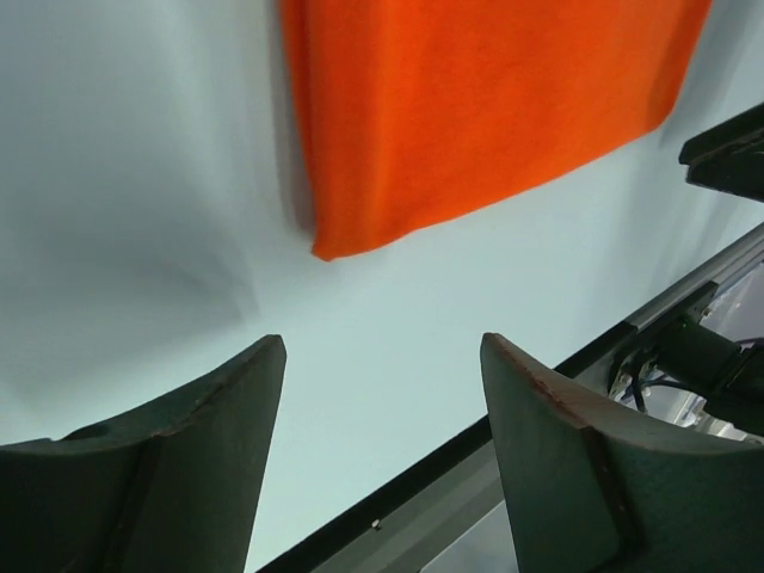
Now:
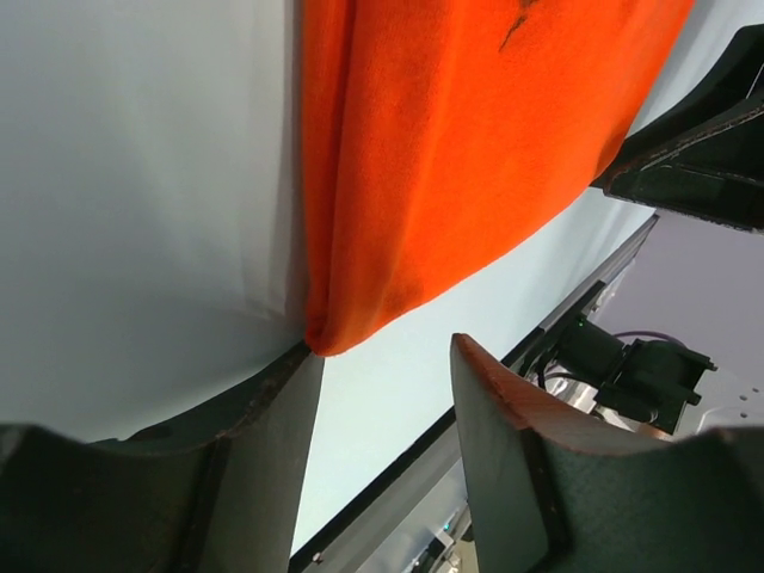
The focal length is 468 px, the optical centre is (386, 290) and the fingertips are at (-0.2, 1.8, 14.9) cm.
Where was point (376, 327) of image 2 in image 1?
[377, 243]
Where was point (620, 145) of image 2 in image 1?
[678, 96]
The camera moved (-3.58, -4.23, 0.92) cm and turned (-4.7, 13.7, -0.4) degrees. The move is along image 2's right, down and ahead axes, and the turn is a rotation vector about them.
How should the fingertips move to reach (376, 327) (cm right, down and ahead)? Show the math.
Same point in image 1: (377, 243)
Lens distortion: small
Without the rotation = (377, 243) rotated by (4.7, -13.7, 0.4) degrees = (262, 201)
Shift in y = 201 − 327 = -126 px
Pixels from centre = 201 − 290 = -89 px
Depth = (focal length × move down − pixels from centre × move ahead) / shift = (468 × (-4.23) − (-89) × 0.92) / (-126) = (-1979.64 − (-81.88)) / (-126) = -1897.76 / (-126) = 15.1 cm
Right of the camera = (x − centre x) × depth / focal length = (376 − 386) × 15.1 / 468 = -0.3 cm
Down from the camera = (y − centre y) × depth / focal length = (327 − 290) × 15.1 / 468 = 1.2 cm
Offset = (right, down, depth) − fingertips = (-0.3, 1.2, 15.1) − (-0.2, 1.8, 14.9) = (-0.1, -0.6, 0.2) cm
Is that point where the fingertips would close? maybe
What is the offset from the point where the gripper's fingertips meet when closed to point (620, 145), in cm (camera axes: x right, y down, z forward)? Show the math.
Same point in image 1: (678, 96)
Lens distortion: small
Without the rotation = (678, 96) rotated by (4.7, -13.7, 0.4) degrees = (549, 75)
Shift in x = 549 − 620 = -71 px
Pixels from centre = 549 − 386 = 163 px
Depth = (focal length × move right − pixels from centre × move ahead) / shift = (468 × (-3.58) − 163 × 0.92) / (-71) = (-1675.44 − 149.96) / (-71) = -1825.4 / (-71) = 25.7 cm
Right of the camera = (x − centre x) × depth / focal length = (620 − 386) × 25.7 / 468 = 12.8 cm
Down from the camera = (y − centre y) × depth / focal length = (145 − 290) × 25.7 / 468 = -8.0 cm
Offset = (right, down, depth) − fingertips = (12.8, -8.0, 25.7) − (-0.2, 1.8, 14.9) = (13.0, -9.8, 10.8) cm
Is that point where the fingertips would close? no
